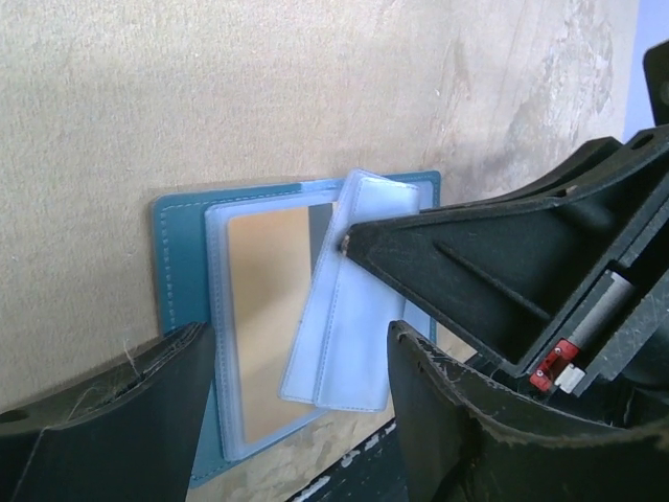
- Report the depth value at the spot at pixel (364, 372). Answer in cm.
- 18.7 cm
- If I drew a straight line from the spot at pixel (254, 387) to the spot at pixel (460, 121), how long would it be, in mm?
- 184 mm
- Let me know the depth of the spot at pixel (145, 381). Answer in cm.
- 9.0 cm
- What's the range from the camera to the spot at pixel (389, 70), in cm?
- 20.7 cm
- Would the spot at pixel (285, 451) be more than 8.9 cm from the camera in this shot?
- Yes
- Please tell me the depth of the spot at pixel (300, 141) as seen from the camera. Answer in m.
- 0.175 m
